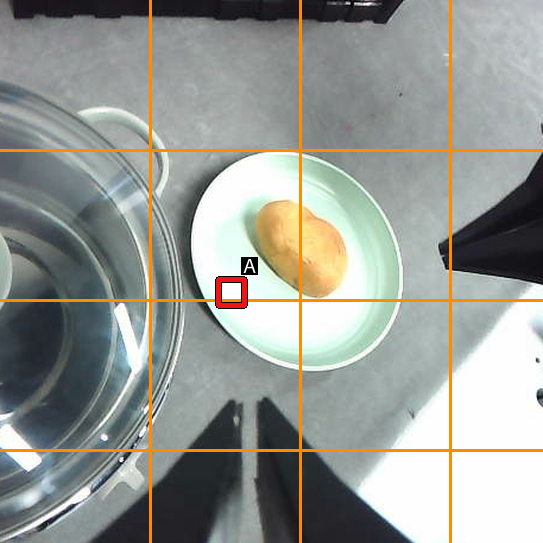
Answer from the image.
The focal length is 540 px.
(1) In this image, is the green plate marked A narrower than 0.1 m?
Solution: No.
